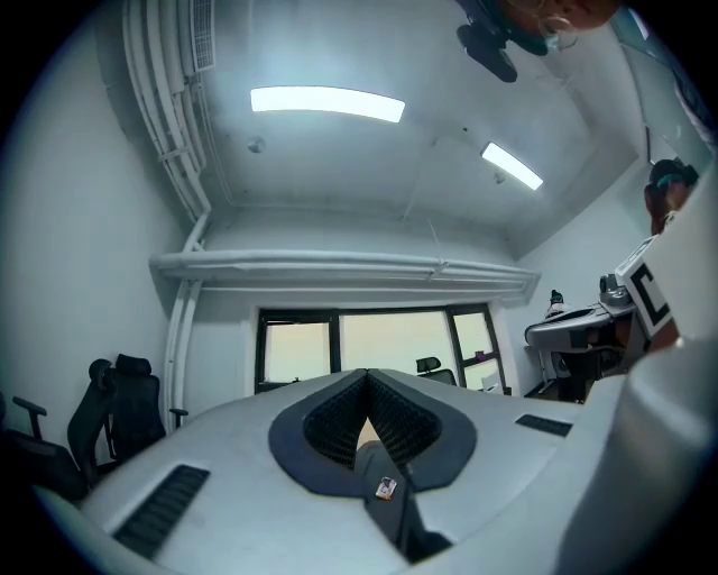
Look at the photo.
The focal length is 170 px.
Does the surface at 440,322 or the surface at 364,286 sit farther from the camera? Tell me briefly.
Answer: The surface at 440,322 lies farther out.
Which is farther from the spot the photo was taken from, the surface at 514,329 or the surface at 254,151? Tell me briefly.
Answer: The surface at 514,329, it's more distant.
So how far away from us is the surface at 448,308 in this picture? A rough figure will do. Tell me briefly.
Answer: That's 2.3 m.
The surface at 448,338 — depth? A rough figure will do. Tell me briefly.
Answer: Somewhere near 2.2 m.
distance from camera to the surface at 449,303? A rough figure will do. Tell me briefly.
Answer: The surface at 449,303 sits about 2.3 m away.
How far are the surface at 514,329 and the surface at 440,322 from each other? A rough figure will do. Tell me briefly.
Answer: Best guess: 1.3 m.
